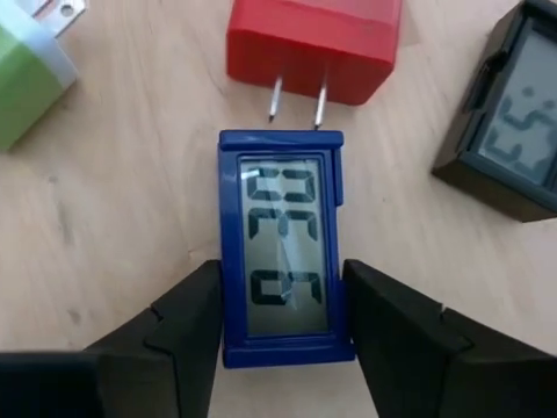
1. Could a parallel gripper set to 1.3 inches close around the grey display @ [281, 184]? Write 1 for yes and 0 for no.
1
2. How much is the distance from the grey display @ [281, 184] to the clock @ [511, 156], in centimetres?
About 7 centimetres.
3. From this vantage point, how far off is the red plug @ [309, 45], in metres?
The depth is 0.09 metres.
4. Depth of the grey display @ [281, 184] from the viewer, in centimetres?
The depth is 10 centimetres.
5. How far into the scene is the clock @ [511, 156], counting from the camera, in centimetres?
Its depth is about 11 centimetres.
